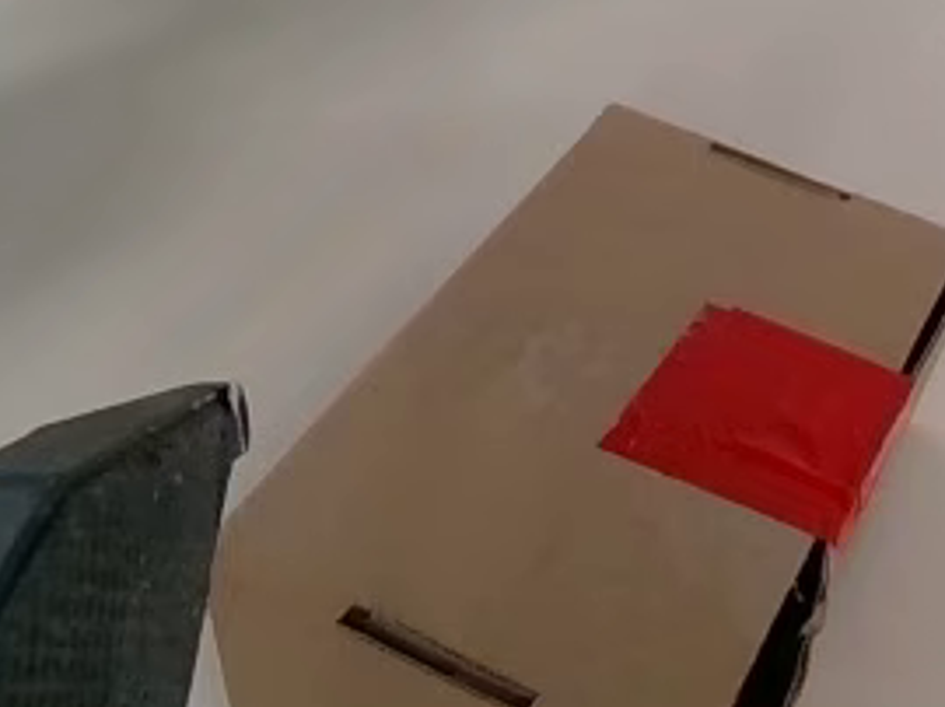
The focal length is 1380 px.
what is distance of the red tape to the camera
Use metres. Tell me briefly. Estimated at 0.247 m.
Teleop here, how wide is the red tape so I can set the jaws? Use metres. Tell me briefly. I'd put it at 0.044 m.
